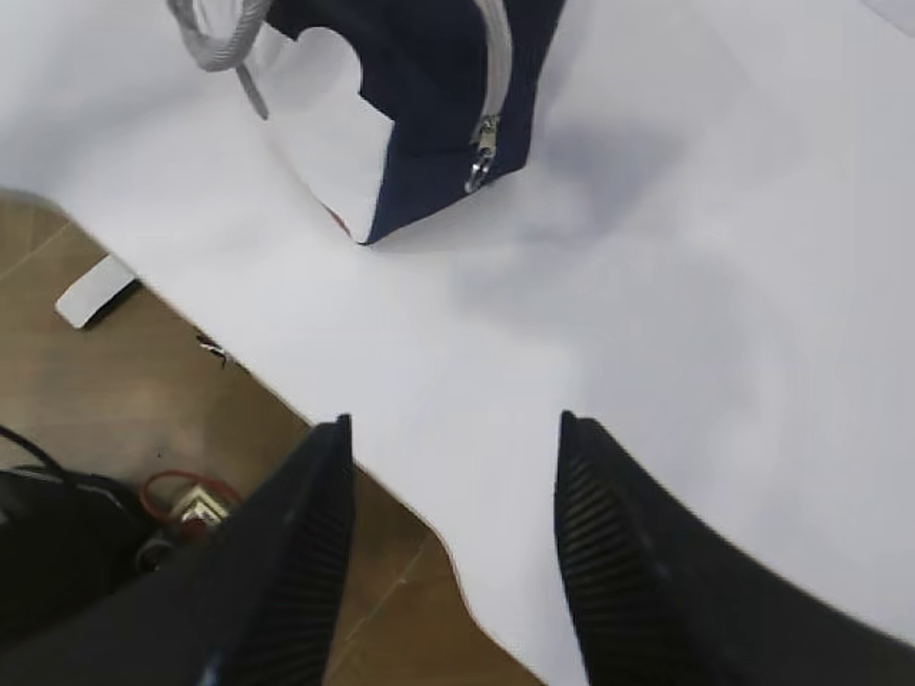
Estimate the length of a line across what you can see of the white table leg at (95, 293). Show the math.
Real size ≈ 6.0 cm
Edge pixels: (81, 278), (105, 304)
Size in the image = √((105 - 81)² + (304 - 278)²) = 35 px
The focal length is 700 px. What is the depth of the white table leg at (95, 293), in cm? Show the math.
Distance from the camera = focal length × real size / size in the image = 700 × 6.0 / 35 = 120.0 cm
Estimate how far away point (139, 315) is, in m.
1.153
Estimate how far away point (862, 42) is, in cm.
58.8
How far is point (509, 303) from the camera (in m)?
0.458
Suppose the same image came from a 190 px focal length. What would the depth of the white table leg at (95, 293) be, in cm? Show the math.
Distance from the camera = focal length × real size / size in the image = 190 × 6.0 / 35 = 32.6 cm
